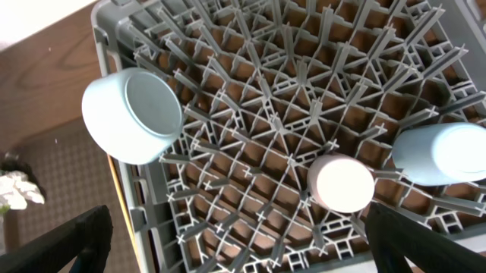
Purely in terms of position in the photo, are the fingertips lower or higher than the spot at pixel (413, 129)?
The fingertips are lower in the photo.
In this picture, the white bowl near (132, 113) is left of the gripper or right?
Left, no doubt.
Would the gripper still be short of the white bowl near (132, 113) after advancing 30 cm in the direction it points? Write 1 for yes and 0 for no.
0
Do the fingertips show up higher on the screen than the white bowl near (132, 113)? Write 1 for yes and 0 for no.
0.
